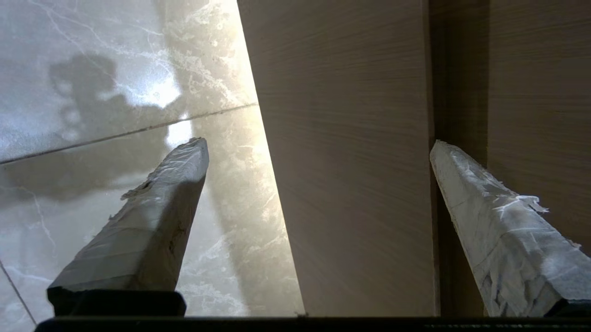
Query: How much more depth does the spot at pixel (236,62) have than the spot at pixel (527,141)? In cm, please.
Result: 43.0
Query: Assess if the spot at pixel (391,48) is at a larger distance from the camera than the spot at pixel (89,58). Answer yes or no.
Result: no
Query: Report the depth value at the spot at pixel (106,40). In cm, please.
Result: 45.0
